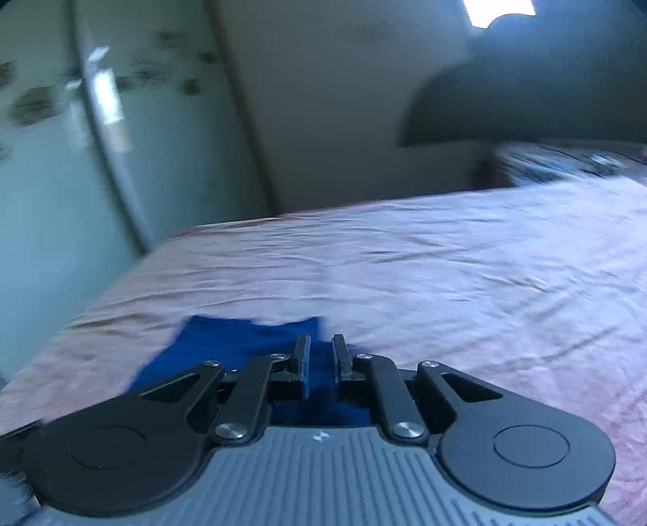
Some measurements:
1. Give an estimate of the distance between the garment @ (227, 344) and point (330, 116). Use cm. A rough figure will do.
128 centimetres
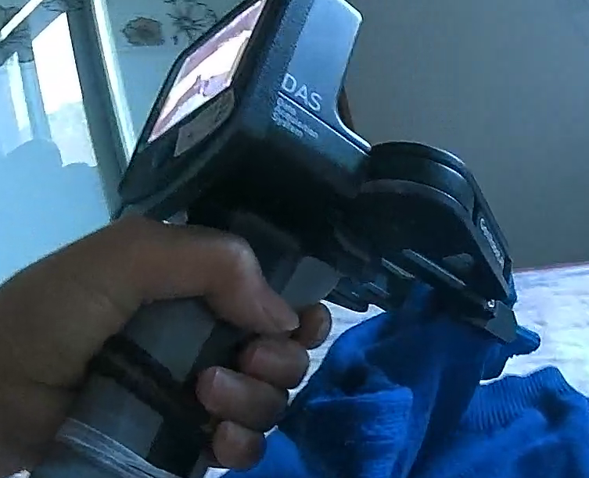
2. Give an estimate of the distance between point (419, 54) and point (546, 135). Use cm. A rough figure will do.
42 centimetres
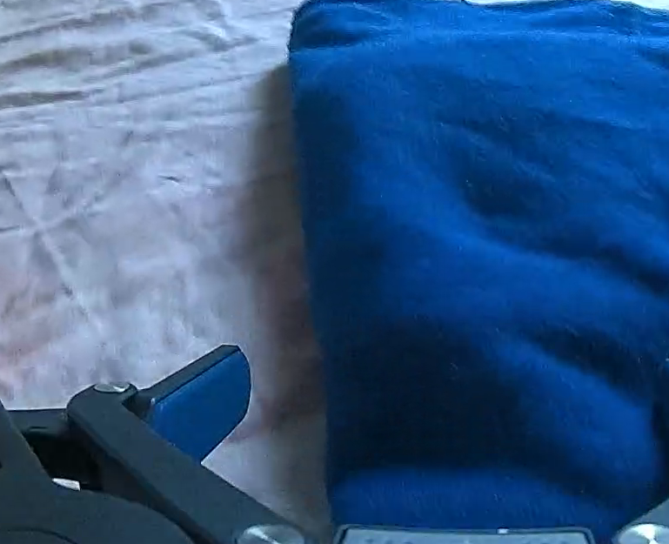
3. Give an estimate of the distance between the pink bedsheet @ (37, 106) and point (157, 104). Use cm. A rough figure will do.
7 centimetres
